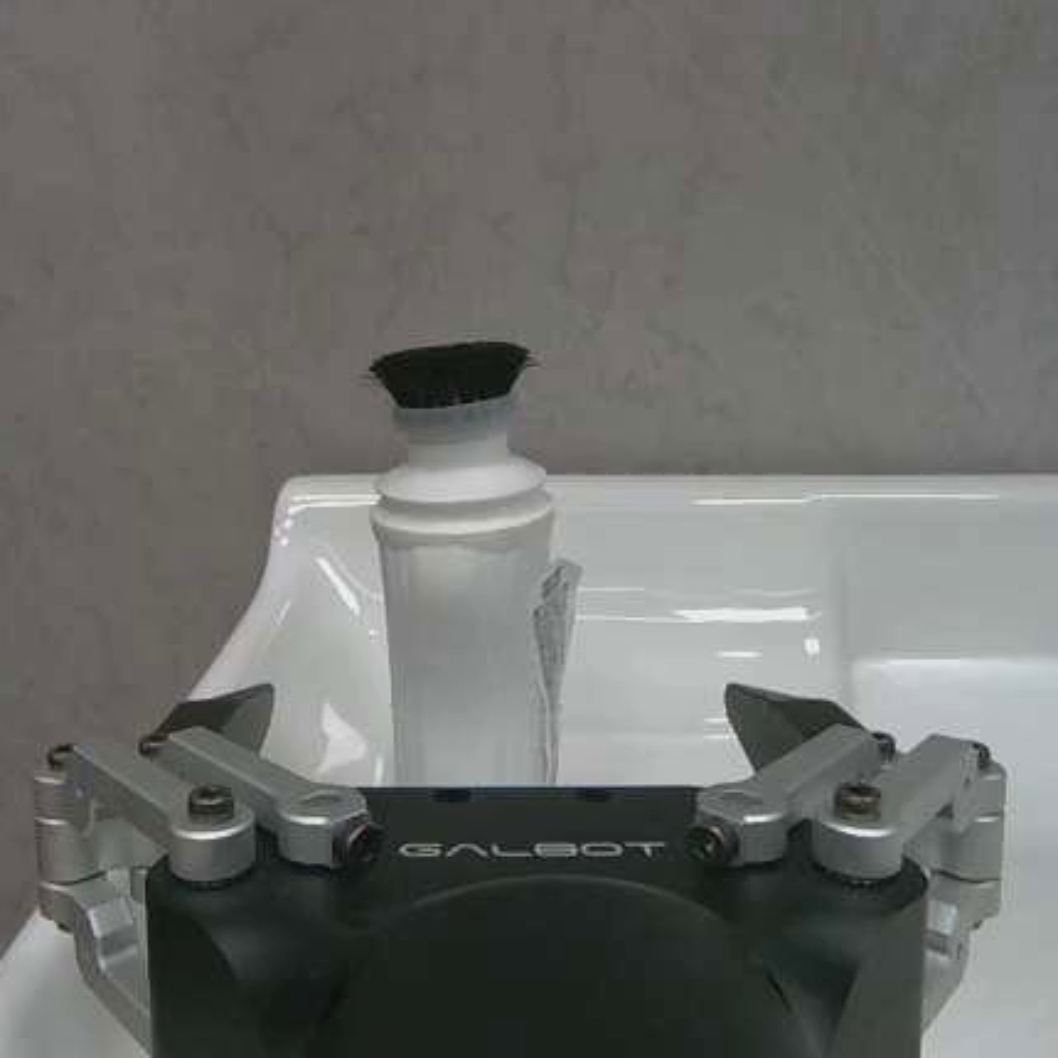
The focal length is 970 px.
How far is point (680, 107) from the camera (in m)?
0.362
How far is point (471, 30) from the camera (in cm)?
36.2
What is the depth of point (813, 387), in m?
0.386
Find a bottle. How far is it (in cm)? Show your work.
Location: (466, 618)
Opposite edges: (381, 573), (552, 558)
Span in pixels = sqrt((552 - 381)^2 + (573 - 558)^2) = 172 px
True span ≈ 3.6 cm
Distance from the camera = focal length * true span / span in pixels = 970 * 3.6 / 172 = 20.3 cm
